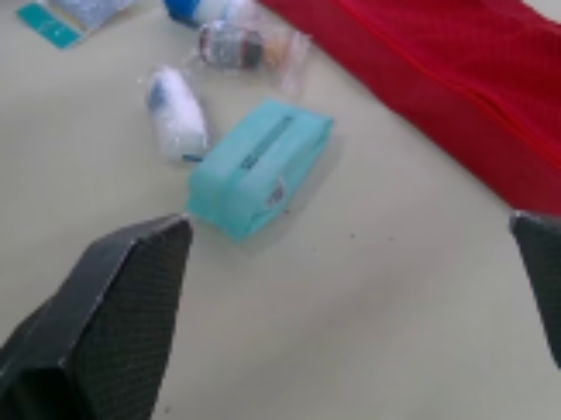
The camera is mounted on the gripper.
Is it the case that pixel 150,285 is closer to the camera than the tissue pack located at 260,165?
yes

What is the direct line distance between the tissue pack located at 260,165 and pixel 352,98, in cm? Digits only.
11.4

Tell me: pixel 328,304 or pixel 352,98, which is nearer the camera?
pixel 328,304

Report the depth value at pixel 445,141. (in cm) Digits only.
29.2

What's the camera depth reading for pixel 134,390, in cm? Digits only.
7.2

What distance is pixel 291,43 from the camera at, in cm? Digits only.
36.0

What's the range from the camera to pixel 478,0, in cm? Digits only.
38.2

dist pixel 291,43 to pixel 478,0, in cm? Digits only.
16.6

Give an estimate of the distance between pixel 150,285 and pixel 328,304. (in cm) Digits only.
15.6

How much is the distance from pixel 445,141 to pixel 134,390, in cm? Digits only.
26.3

